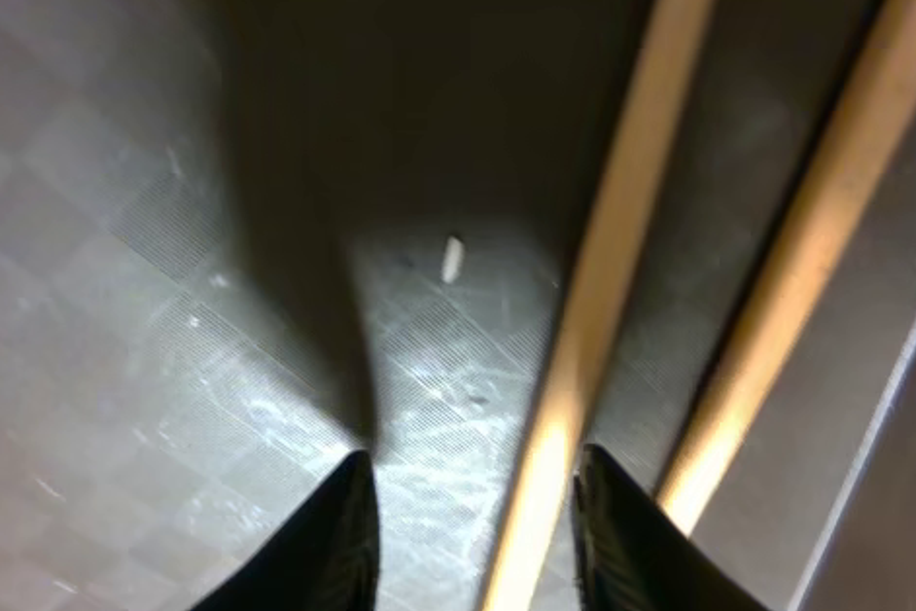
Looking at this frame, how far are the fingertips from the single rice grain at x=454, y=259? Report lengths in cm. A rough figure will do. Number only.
4
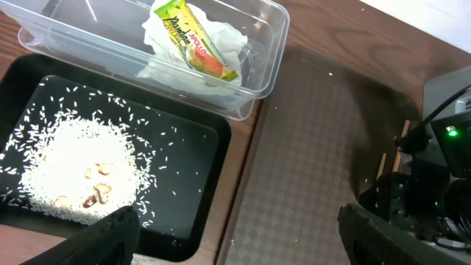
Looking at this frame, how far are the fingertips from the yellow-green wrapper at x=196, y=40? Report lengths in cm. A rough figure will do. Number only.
29
